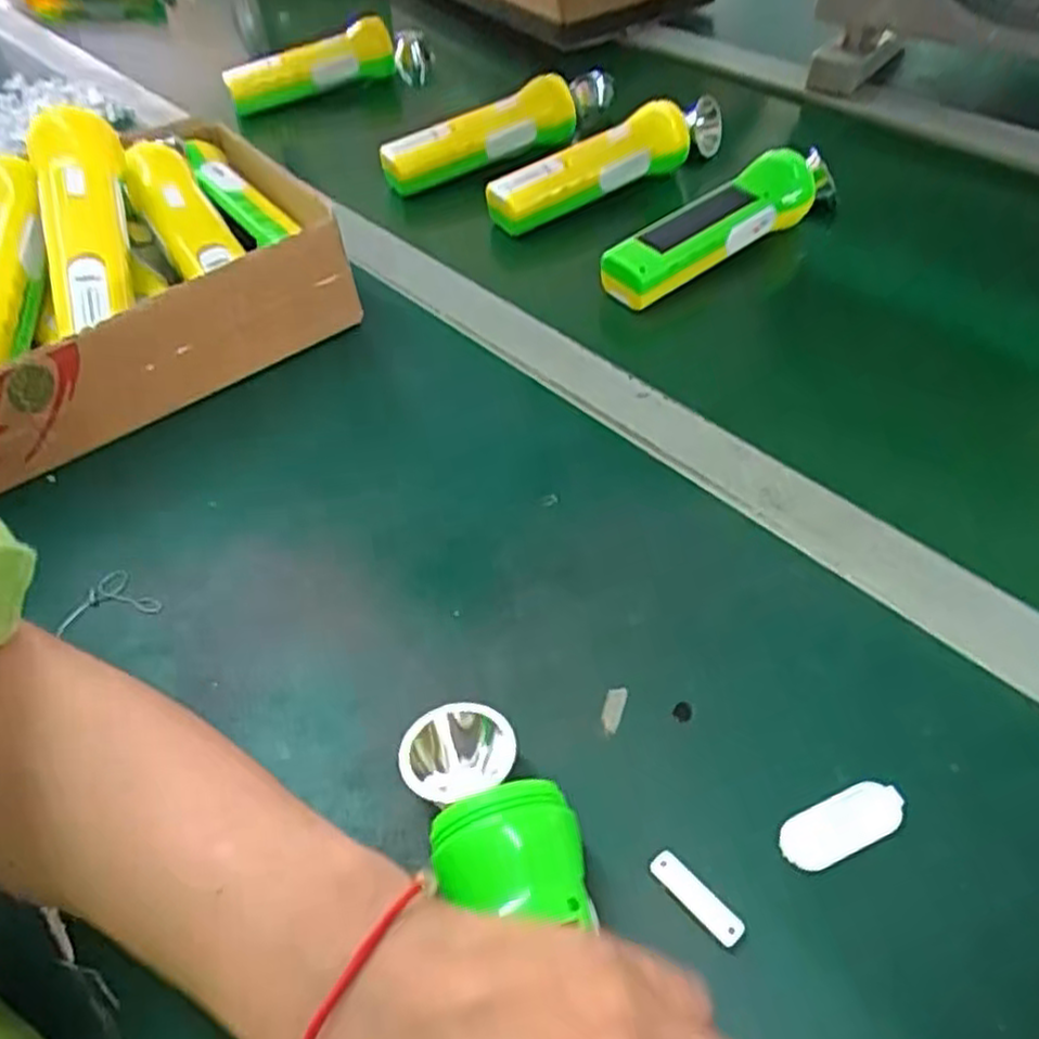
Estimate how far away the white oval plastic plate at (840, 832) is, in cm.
30.8
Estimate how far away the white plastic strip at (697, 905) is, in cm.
29.2
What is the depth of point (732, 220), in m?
0.557
